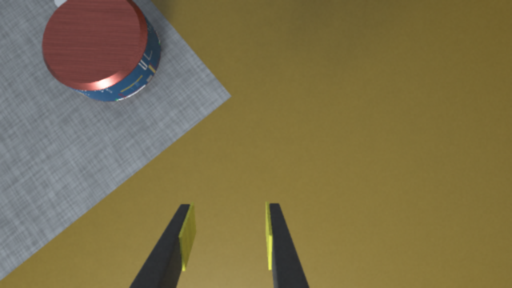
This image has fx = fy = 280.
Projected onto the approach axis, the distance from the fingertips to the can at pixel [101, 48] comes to 12 cm.
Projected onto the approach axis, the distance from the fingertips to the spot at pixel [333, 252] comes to 6 cm.
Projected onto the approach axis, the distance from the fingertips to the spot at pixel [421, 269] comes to 5 cm.
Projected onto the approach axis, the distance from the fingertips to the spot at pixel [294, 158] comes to 10 cm.
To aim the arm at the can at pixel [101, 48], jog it 10 cm to the left and 7 cm up.
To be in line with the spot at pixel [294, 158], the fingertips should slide 4 cm to the right.
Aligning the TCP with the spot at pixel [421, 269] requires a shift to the right.
